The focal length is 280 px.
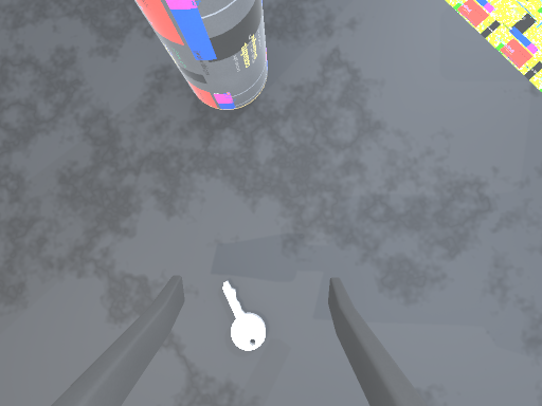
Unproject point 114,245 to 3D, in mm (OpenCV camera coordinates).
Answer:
(-103, 28, 184)

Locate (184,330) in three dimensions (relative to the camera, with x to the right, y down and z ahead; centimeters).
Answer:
(-5.5, 8.1, 17.8)

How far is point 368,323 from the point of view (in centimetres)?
17.4

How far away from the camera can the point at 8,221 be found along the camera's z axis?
188 millimetres

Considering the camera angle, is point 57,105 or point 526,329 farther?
point 57,105

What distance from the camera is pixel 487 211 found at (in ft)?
0.581

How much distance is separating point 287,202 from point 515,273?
0.484 feet

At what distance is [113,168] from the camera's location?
188mm

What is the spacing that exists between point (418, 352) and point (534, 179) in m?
0.132

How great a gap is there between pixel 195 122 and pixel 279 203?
3.13 inches

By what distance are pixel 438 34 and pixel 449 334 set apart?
195mm

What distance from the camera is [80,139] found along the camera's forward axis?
19.1 cm

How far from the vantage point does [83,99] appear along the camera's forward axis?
193 mm

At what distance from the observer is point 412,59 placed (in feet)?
0.614

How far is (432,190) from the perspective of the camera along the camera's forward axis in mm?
179
